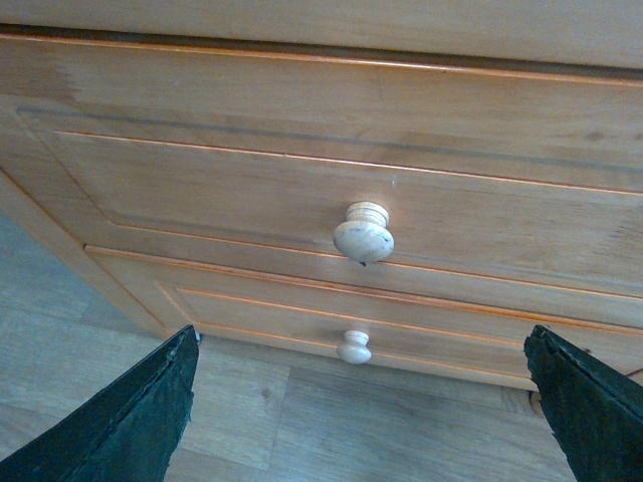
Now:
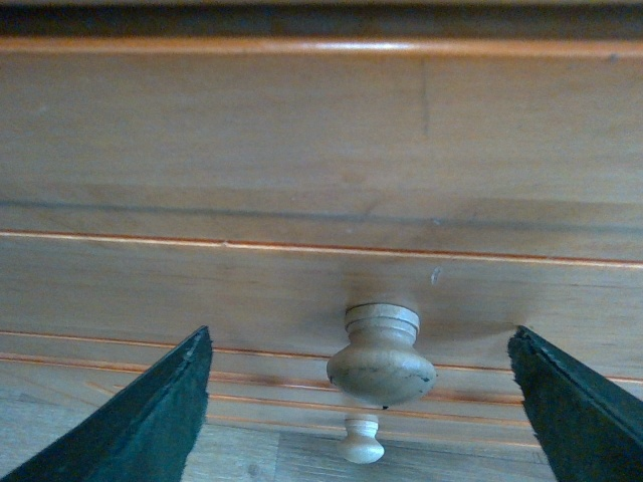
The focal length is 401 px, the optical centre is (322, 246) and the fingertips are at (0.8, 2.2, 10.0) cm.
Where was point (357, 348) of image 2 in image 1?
[349, 221]
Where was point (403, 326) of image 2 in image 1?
[378, 215]
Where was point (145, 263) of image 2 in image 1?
[239, 166]
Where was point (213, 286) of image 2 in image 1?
[273, 185]
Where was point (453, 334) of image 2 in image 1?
[408, 230]
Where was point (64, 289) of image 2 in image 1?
[183, 186]
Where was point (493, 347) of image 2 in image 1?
[432, 242]
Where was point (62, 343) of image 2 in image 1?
[158, 238]
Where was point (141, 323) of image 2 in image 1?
[217, 217]
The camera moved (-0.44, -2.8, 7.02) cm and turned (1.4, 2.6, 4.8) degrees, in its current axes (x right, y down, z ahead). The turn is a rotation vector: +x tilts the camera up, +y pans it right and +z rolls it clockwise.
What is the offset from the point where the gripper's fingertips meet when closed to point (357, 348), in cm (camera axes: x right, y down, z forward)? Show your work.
Match in image 1: (349, 221)
Lens distortion: small
With the camera's turn undone = (349, 221) rotated by (-1.4, -2.6, -4.8) degrees = (329, 229)
Disparity in y = 229 - 348 = -119 px
Pixels from centre = 229 - 246 = -17 px
Depth = (focal length · move down - pixels from centre · move ahead) / disparity = (401 · (-2.8) - (-17) · 7.02) / (-119) = (-1122.8 - (-119.34)) / (-119) = -1003.46 / (-119) = 8.4 cm
Right of the camera = (x - centre x) · depth / focal length = (357 - 322) · 8.4 / 401 = 0.7 cm
Down from the camera = (y - centre y) · depth / focal length = (348 - 246) · 8.4 / 401 = 2.1 cm
Offset = (right, down, depth) - fingertips = (0.7, 2.1, 8.4) - (0.8, 2.2, 10.0) = (-0.1, -0.1, -1.6) cm
If I closed now, would that point be between the fingertips? yes
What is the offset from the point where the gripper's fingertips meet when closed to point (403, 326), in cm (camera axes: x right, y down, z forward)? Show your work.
Match in image 1: (378, 215)
Lens distortion: small
With the camera's turn undone = (378, 215) rotated by (-1.4, -2.6, -4.8) degrees = (357, 221)
Disparity in y = 221 - 326 = -105 px
Pixels from centre = 221 - 246 = -25 px
Depth = (focal length · move down - pixels from centre · move ahead) / disparity = (401 · (-2.8) - (-25) · 7.02) / (-105) = (-1122.8 - (-175.5)) / (-105) = -947.3 / (-105) = 9.0 cm
Right of the camera = (x - centre x) · depth / focal length = (403 - 322) · 9.0 / 401 = 1.8 cm
Down from the camera = (y - centre y) · depth / focal length = (326 - 246) · 9.0 / 401 = 1.8 cm
Offset = (right, down, depth) - fingertips = (1.8, 1.8, 9.0) - (0.8, 2.2, 10.0) = (1.0, -0.4, -1.0) cm
If I closed now, would that point be between the fingertips? yes
